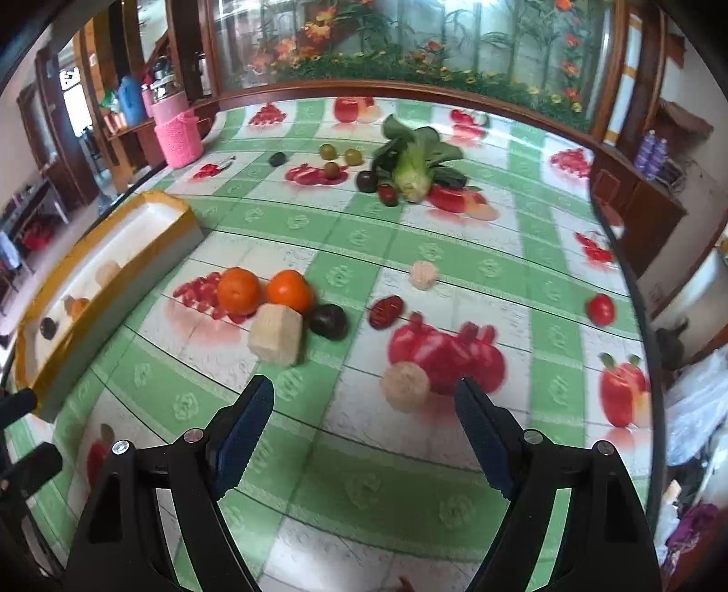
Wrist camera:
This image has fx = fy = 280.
### If someone pokes the right side of the pale wedge from the camera's perspective, does it slide farther or closer with respect to the red tomato near [601, 308]?
Farther.

### If the pale wedge stays put and the red date is nudged sideways toward it, is the red date nudged left or right?
Left.

### If someone behind the camera can't find the red tomato near [601, 308], should I say check to the right or left of the red date?
Right.

